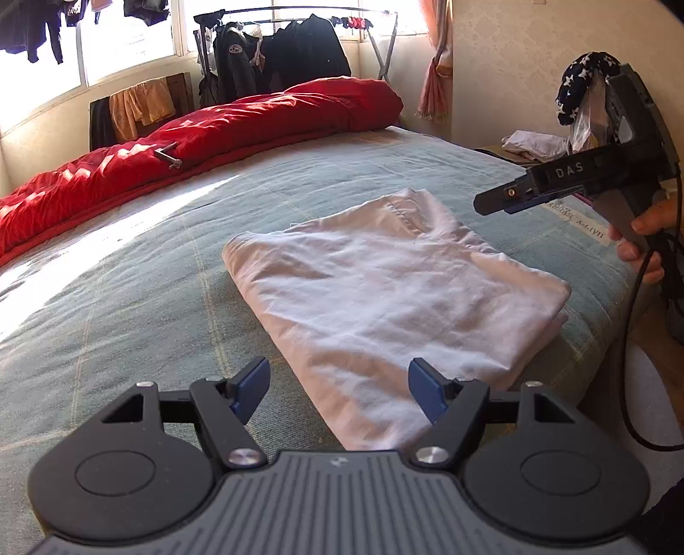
How far are the green bedspread at (128, 299) and the clothes rack at (390, 47) from each other?
Approx. 252.8cm
Distance of the green bedspread at (128, 299) from the lens?
Approx. 32.0cm
Kindly provide the distance between the red duvet at (193, 145) and the surface at (411, 233).
Approx. 66.5cm
Need depth of the red duvet at (193, 145) from the camera.
Approx. 70.6cm
Between the surface at (384, 204) and the white garment at (393, 290), what's the distance?
Approx. 14.7cm
